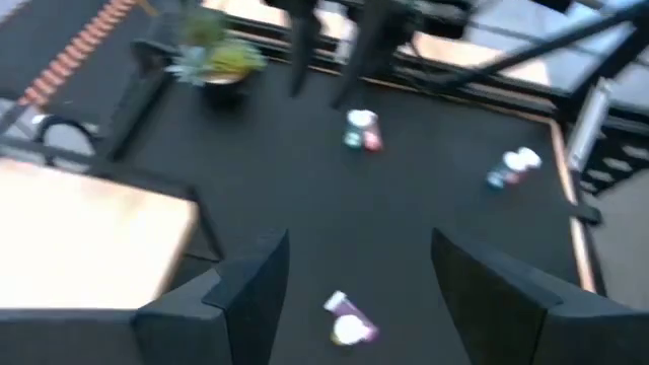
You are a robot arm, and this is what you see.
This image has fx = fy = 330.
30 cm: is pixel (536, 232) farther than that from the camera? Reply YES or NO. YES
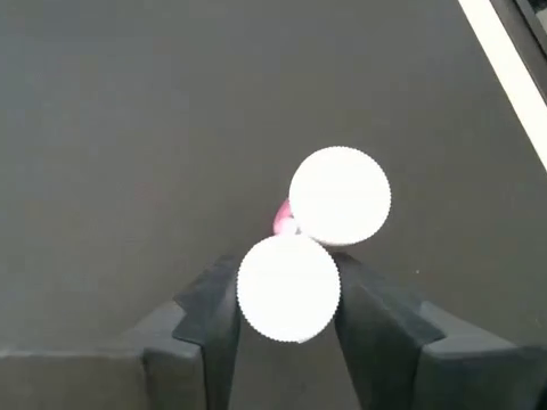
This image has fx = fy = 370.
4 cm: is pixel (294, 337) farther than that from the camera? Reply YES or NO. YES
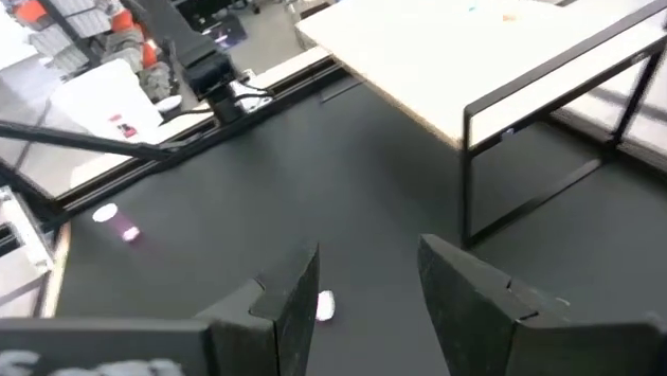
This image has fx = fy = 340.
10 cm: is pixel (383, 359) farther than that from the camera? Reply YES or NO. YES
